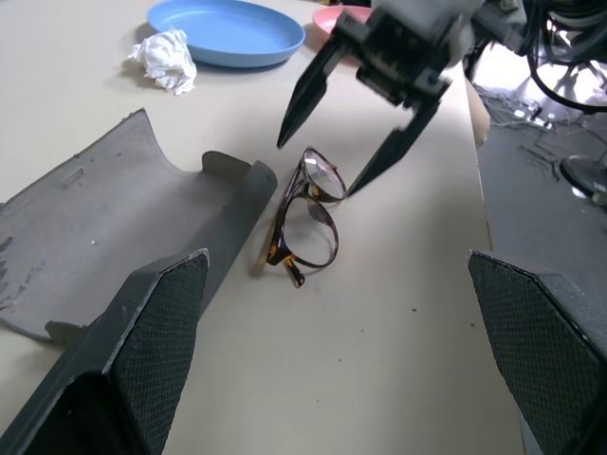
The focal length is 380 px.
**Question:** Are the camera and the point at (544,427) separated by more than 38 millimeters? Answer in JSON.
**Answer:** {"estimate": true}

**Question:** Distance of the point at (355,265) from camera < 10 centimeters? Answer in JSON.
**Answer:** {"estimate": false}

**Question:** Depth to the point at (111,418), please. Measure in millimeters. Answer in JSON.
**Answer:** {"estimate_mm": 58}

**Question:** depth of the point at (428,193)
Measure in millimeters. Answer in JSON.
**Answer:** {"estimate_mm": 318}

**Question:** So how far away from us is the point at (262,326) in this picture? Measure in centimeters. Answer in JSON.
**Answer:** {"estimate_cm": 20.4}

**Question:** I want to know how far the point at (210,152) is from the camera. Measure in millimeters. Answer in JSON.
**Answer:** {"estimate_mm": 265}

